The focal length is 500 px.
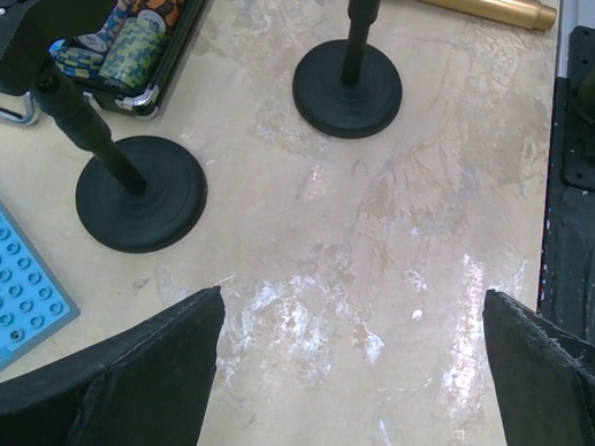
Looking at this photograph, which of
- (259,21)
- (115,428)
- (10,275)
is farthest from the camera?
(259,21)

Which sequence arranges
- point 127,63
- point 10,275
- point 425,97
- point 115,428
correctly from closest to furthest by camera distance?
point 115,428 < point 10,275 < point 127,63 < point 425,97

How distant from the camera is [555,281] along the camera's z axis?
1.398ft

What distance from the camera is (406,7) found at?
53.8 centimetres

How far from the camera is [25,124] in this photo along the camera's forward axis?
50.1 cm

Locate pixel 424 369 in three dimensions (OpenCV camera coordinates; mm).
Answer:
(109, 125, 411)

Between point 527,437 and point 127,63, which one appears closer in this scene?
point 527,437

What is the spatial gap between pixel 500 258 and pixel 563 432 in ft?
1.268

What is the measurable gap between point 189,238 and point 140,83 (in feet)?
0.487

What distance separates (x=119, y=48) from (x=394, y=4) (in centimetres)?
28.7

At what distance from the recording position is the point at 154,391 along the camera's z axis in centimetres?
10.7

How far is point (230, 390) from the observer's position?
41.6 cm

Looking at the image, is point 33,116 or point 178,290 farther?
point 33,116

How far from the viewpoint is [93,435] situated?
0.085m

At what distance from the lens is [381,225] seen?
1.495 feet

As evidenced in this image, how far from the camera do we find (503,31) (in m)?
0.523

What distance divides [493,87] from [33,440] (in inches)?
20.53

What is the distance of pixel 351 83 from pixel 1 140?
32.7 cm

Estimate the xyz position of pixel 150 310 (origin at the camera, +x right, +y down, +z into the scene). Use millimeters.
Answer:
(-121, 74, 441)

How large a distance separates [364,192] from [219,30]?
23.4 cm

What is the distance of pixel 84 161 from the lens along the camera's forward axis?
1.604ft

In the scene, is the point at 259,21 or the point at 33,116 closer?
the point at 33,116

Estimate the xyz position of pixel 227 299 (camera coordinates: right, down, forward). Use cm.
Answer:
(-5.8, 6.6, 44.1)
